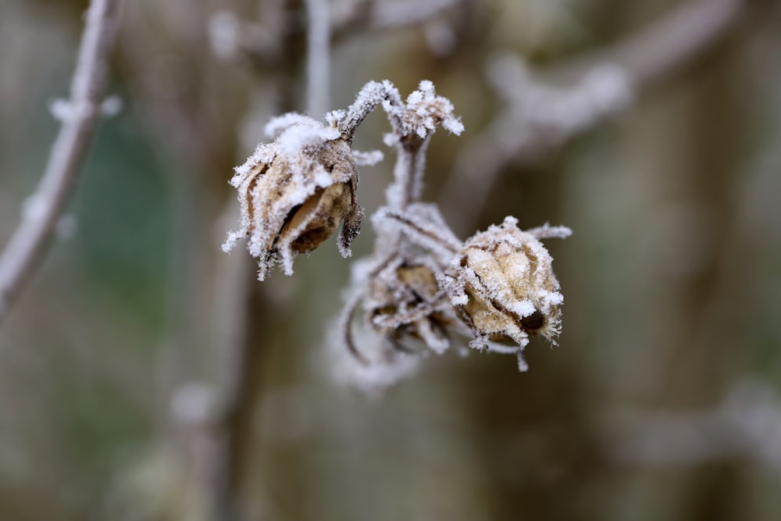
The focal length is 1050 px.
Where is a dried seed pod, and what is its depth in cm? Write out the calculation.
Position in the image: (296, 194)
Endpoints: (258, 277), (332, 129)
Size in the image = sqrt((332 - 258)^2 + (277 - 129)^2) = 165 px
Actual size: about 2.4 cm
Distance = focal length * actual size / size in the image = 1050 * 2.4 / 165 = 15.3 cm
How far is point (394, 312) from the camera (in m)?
0.18
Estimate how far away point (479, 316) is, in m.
0.16
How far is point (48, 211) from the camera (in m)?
0.21
